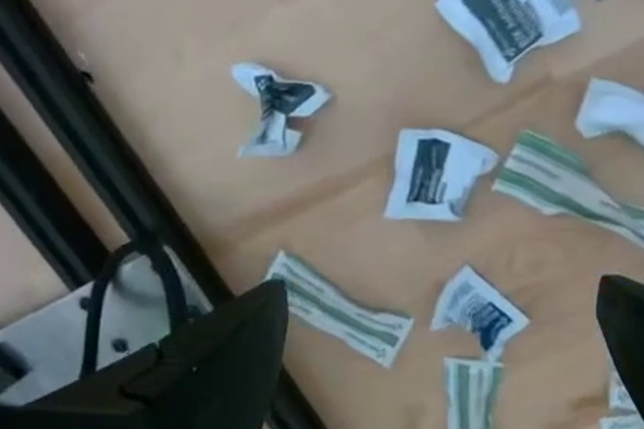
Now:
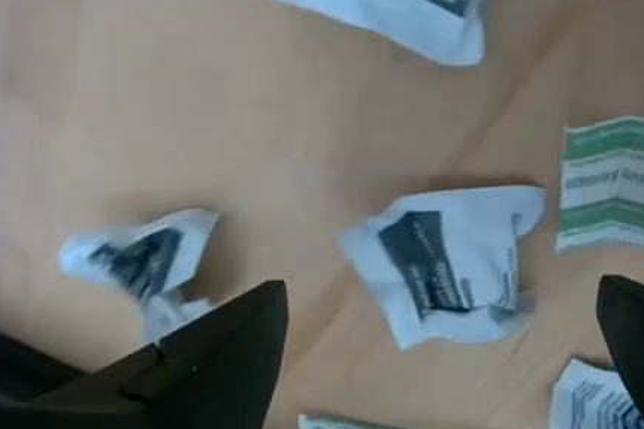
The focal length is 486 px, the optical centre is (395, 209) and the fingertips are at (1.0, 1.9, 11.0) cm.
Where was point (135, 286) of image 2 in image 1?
[264, 105]
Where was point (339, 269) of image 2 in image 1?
[384, 153]
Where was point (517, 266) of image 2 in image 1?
[472, 188]
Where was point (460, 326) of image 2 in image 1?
[427, 211]
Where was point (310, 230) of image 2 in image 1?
[373, 124]
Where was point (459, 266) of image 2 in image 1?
[445, 176]
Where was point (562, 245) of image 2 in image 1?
[495, 187]
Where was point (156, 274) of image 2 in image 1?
[291, 103]
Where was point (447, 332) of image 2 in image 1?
[418, 212]
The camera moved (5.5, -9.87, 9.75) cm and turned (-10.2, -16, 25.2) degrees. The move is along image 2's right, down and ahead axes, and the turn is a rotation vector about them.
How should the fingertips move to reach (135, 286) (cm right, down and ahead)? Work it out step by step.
Match in image 1: (264, 105)
Lens distortion: small
Without the rotation = (264, 105) rotated by (10.2, 16, -25.2) degrees = (346, 57)
Parallax in y = 57 - 286 = -229 px
Pixels from centre = 57 - 209 = -152 px
Depth = (focal length * move down - pixels from centre * move ahead) / parallax = (486 * (-9.87) - (-152) * 9.75) / (-229) = (-4796.82 - (-1482)) / (-229) = -3314.82 / (-229) = 14.5 cm
Right of the camera = (x - centre x) * depth / focal length = (135 - 395) * 14.5 / 486 = -7.8 cm
Down from the camera = (y - centre y) * depth / focal length = (286 - 209) * 14.5 / 486 = 2.3 cm
Offset = (right, down, depth) - fingertips = (-7.8, 2.3, 14.5) - (1.0, 1.9, 11.0) = (-8.8, 0.4, 3.5) cm
If I closed now, would that point be between the fingertips? no
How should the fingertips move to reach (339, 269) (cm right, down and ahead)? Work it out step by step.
Match in image 1: (384, 153)
Lens distortion: small
Without the rotation = (384, 153) rotated by (10.2, 16, -25.2) degrees = (476, 42)
Parallax in y = 42 - 269 = -227 px
Pixels from centre = 42 - 209 = -167 px
Depth = (focal length * move down - pixels from centre * move ahead) / parallax = (486 * (-9.87) - (-167) * 9.75) / (-227) = (-4796.82 - (-1628.25)) / (-227) = -3168.57 / (-227) = 14.0 cm
Right of the camera = (x - centre x) * depth / focal length = (339 - 395) * 14.0 / 486 = -1.6 cm
Down from the camera = (y - centre y) * depth / focal length = (269 - 209) * 14.0 / 486 = 1.7 cm
Offset = (right, down, depth) - fingertips = (-1.6, 1.7, 14.0) - (1.0, 1.9, 11.0) = (-2.6, -0.2, 3.0) cm
If I closed now, would that point be between the fingertips? no
